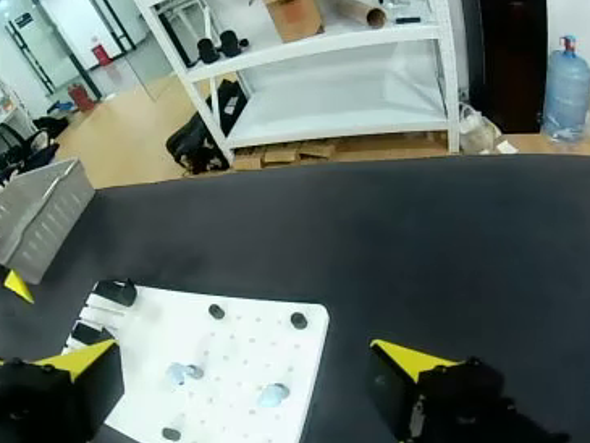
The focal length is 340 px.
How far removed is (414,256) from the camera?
0.964 feet

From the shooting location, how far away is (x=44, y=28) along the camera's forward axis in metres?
2.875

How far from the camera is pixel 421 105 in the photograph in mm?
1437

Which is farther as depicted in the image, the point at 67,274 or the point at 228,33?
the point at 228,33

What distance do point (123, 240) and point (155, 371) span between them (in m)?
0.222

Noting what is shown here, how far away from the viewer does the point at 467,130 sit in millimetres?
1296

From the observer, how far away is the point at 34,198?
0.631 metres

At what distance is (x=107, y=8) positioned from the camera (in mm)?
2287

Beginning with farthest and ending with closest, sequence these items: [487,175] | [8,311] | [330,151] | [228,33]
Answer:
1. [330,151]
2. [228,33]
3. [8,311]
4. [487,175]

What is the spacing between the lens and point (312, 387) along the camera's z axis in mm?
240

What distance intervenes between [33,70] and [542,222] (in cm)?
483.5

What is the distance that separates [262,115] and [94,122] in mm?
2590

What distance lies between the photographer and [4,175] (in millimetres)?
2120

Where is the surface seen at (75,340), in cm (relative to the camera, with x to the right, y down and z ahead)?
(-25.6, 14.2, 32.6)

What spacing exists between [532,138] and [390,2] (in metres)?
0.875

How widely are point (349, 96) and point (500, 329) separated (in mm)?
1593

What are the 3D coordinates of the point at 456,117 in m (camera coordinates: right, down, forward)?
(0.683, -0.431, 1.269)

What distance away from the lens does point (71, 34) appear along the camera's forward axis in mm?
3129

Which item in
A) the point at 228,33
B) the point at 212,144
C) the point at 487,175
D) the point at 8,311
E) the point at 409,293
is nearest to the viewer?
the point at 409,293

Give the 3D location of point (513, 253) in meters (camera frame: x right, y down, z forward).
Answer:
(0.198, 0.027, 0.262)

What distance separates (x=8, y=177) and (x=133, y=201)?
273.6 centimetres

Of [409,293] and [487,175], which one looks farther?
[487,175]

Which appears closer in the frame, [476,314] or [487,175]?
[476,314]
